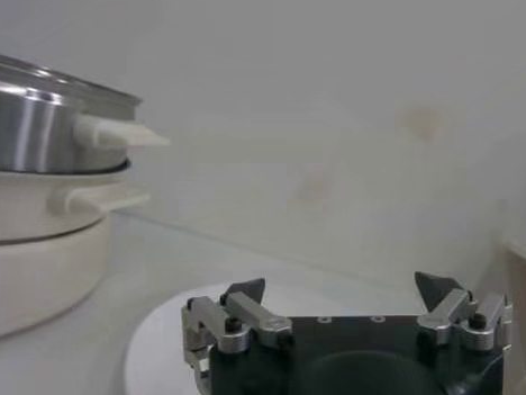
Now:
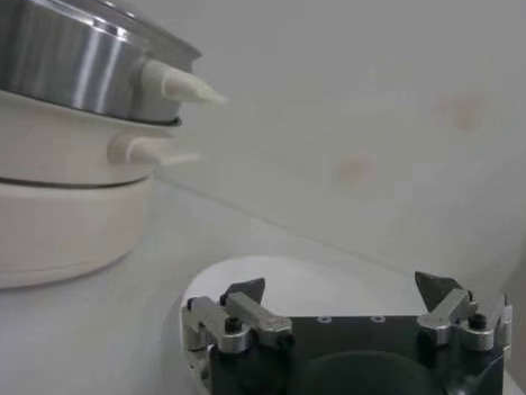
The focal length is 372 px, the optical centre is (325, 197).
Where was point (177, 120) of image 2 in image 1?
[126, 163]
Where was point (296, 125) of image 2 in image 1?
[259, 150]
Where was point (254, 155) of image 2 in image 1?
[222, 182]
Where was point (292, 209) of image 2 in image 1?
[264, 230]
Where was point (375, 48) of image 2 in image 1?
[328, 70]
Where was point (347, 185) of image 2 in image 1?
[315, 202]
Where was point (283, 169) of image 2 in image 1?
[252, 192]
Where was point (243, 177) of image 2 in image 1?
[213, 203]
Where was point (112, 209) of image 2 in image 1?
[68, 256]
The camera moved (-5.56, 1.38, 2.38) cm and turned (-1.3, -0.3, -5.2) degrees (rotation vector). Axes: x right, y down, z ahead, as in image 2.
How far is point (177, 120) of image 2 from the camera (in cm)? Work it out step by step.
Match in image 1: (126, 163)
Lens distortion: small
With the camera's turn undone = (126, 163) rotated by (1.3, 0.3, 5.2) degrees = (132, 137)
Parallax in x = 132 - 177 = -45 px
Pixels from centre = 132 - 325 = -193 px
Depth = (focal length · move right - pixels from centre · move ahead) / parallax = (372 · (-5.56) - (-193) · 2.38) / (-45) = (-2068.32 - (-459.34)) / (-45) = -1608.98 / (-45) = 35.8 cm
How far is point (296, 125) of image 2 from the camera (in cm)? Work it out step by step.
Match in image 1: (259, 150)
Lens distortion: small
With the camera's turn undone = (259, 150) rotated by (1.3, 0.3, 5.2) degrees = (266, 136)
Parallax in x = 266 - 296 = -30 px
Pixels from centre = 266 - 325 = -59 px
Depth = (focal length · move right - pixels from centre · move ahead) / parallax = (372 · (-5.56) - (-59) · 2.38) / (-30) = (-2068.32 - (-140.42)) / (-30) = -1927.9 / (-30) = 64.3 cm
